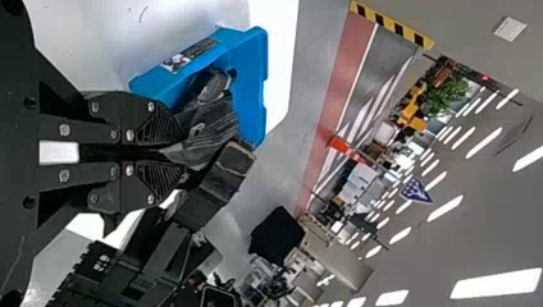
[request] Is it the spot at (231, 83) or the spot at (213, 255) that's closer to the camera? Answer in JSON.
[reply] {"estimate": "spot at (231, 83)"}
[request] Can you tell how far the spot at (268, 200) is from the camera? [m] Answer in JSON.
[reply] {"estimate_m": 4.27}
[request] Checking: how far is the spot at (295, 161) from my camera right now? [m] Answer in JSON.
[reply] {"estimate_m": 4.14}
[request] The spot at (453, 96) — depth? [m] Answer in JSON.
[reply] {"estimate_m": 8.44}
